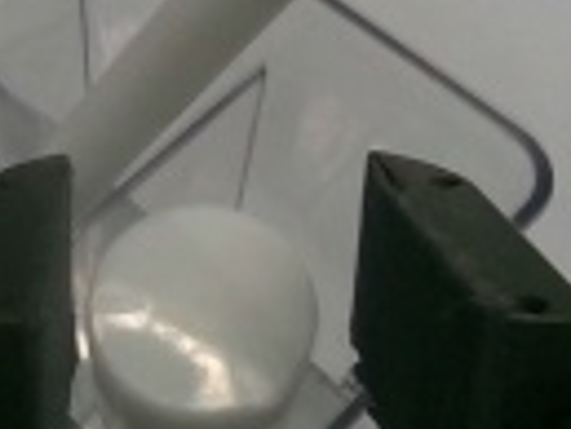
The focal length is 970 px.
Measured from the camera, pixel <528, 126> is 24.8 centimetres away.
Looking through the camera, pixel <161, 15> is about 10.8 centimetres away.
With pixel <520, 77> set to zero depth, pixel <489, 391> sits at -17.8 centimetres.
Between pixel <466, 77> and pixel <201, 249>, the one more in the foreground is pixel <201, 249>.
